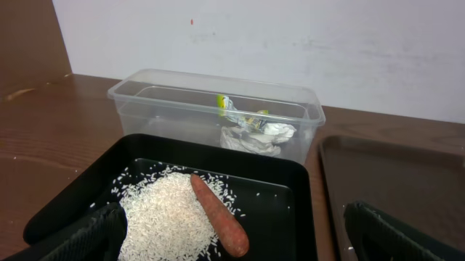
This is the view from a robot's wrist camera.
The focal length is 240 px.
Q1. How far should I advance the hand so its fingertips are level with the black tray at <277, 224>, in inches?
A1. 5.3 in from the fingertips.

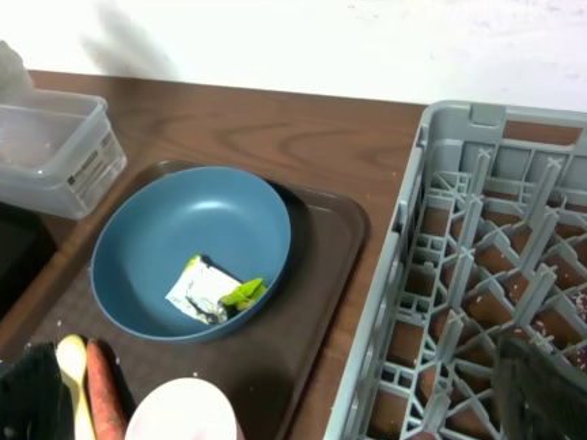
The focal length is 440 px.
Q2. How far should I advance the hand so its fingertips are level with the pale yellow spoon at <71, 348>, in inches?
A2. 10.4 in from the fingertips.

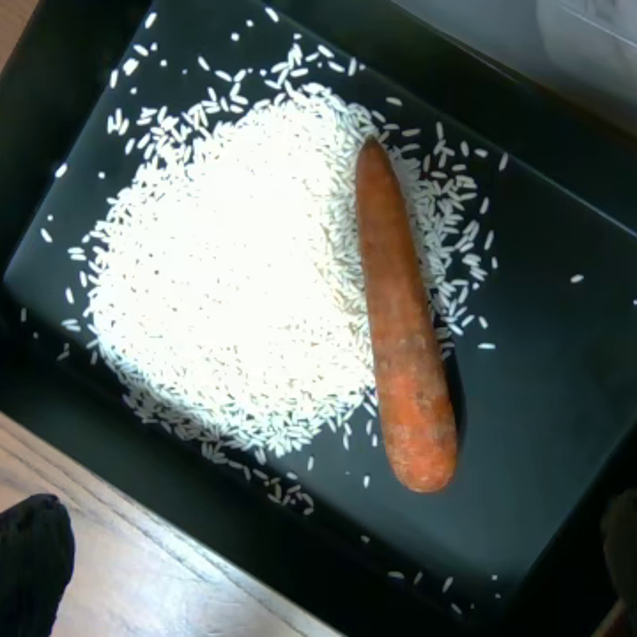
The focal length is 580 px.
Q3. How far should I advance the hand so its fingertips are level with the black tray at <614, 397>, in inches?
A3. 4.5 in from the fingertips.

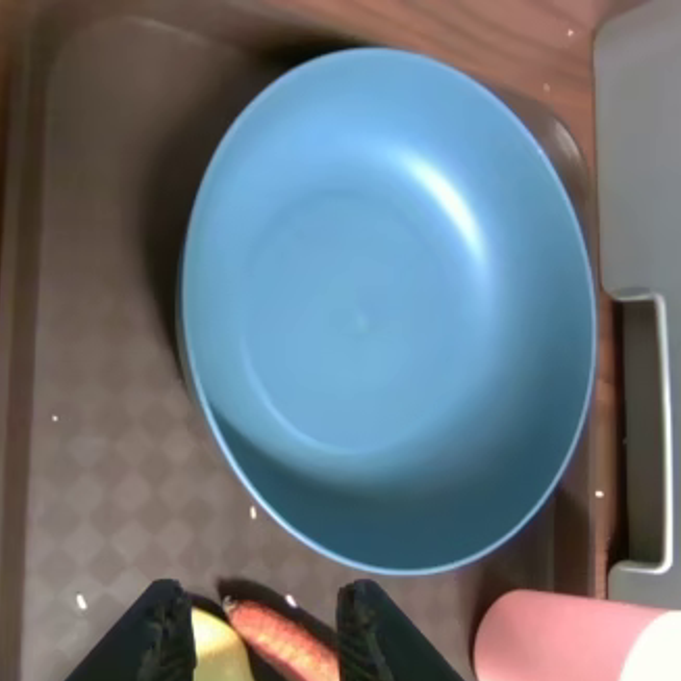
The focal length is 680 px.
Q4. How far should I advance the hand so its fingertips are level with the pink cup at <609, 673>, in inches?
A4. 4.4 in from the fingertips.

